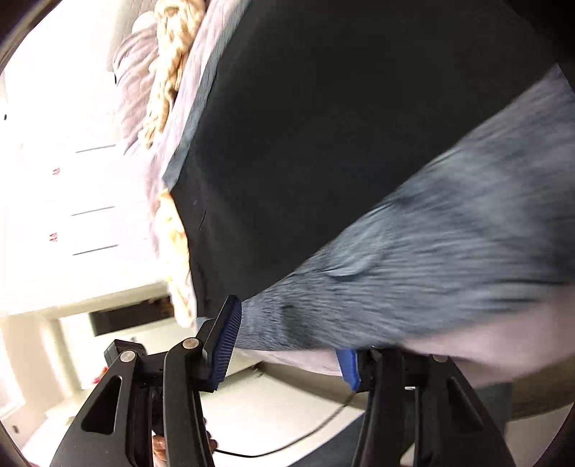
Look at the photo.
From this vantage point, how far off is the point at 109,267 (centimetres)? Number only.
138.1

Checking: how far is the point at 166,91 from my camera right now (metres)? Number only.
0.427

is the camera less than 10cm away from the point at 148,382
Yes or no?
yes

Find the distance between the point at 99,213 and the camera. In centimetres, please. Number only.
139.4

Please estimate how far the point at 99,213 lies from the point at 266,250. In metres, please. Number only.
2.006

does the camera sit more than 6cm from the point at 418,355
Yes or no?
yes

